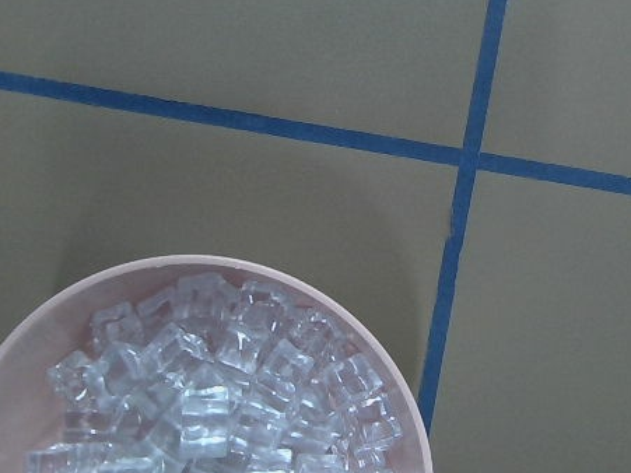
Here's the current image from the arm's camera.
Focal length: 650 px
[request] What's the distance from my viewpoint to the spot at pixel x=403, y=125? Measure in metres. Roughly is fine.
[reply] 0.36
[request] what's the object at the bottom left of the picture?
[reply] it's a pale pink bowl full of clear, ice-like cubes.
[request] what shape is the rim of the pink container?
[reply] the rim is round.
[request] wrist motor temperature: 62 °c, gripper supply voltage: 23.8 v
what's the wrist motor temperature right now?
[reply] the wrist motor is at 62 °c.
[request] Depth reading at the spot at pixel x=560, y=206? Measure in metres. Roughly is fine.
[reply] 0.36
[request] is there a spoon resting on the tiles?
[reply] no, there's no spoon on the tiles.
